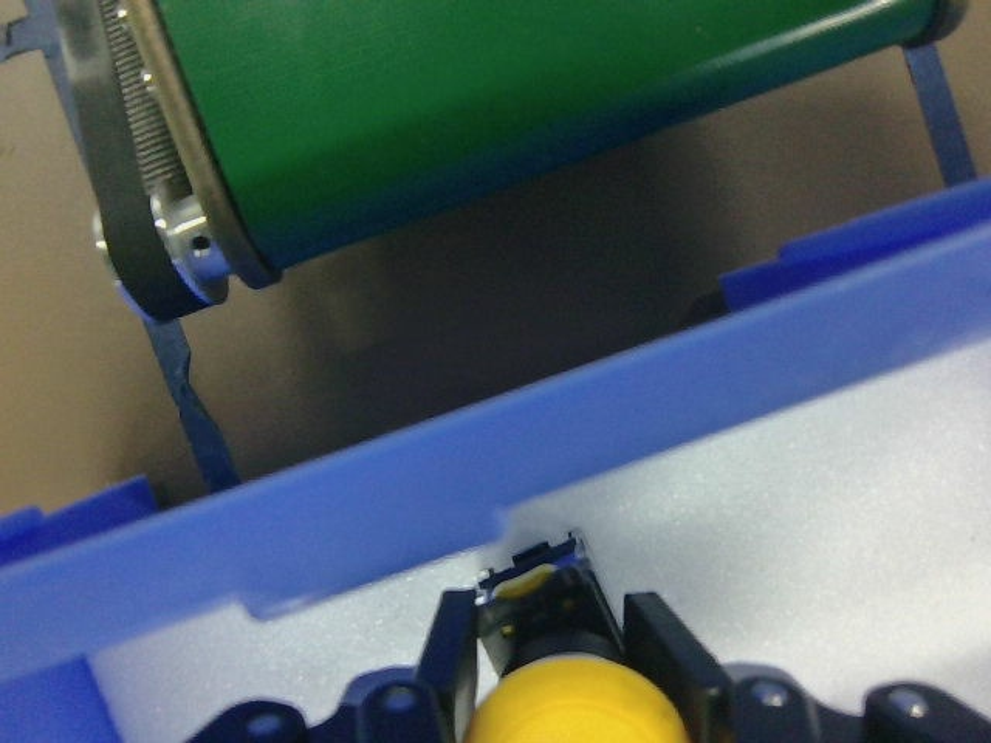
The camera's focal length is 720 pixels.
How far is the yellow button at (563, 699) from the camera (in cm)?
11.0
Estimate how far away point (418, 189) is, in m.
0.144
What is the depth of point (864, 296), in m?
0.079
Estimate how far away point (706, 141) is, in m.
0.210
